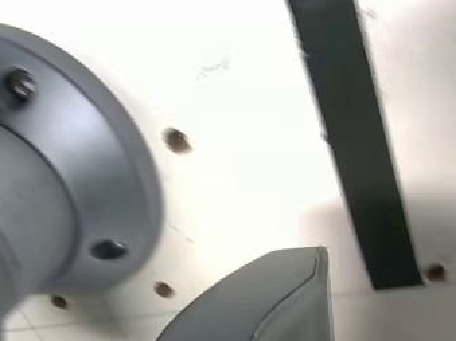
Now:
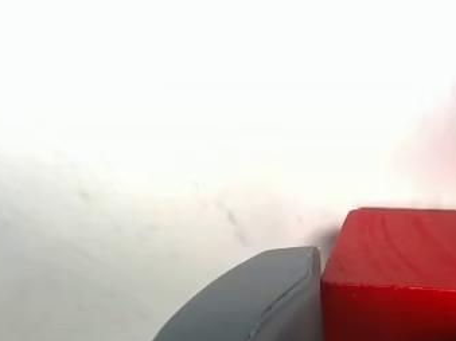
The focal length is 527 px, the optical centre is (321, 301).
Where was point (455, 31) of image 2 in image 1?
out of view
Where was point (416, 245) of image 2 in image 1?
out of view
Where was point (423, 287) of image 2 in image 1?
out of view
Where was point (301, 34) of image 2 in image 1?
out of view
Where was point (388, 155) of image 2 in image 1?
out of view
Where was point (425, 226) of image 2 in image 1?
out of view
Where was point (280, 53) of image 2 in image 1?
out of view
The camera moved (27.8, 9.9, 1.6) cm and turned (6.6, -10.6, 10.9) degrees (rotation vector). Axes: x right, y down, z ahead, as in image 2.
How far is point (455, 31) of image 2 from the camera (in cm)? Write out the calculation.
In image 1: out of view, so can't triangulate
Estimated depth ≈ 12.2 cm
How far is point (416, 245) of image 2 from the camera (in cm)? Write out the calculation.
In image 1: out of view, so can't triangulate
Estimated depth ≈ 12.7 cm
